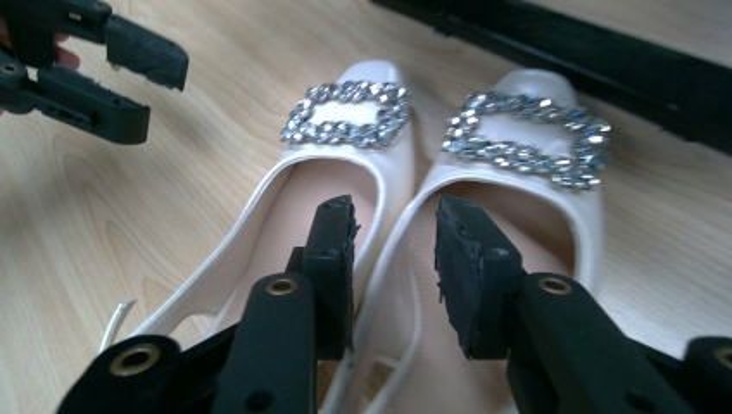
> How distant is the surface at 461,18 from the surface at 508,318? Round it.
The real-world distance between the surface at 508,318 and the surface at 461,18 is approximately 7 in.
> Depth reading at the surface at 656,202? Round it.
The distance between the camera and the surface at 656,202 comes out to 6 in.
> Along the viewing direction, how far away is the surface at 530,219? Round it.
The surface at 530,219 lies at roughly 7 in from the camera.
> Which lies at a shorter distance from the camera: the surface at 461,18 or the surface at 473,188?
Of the surface at 461,18 and the surface at 473,188, the shallower in depth is the surface at 473,188.
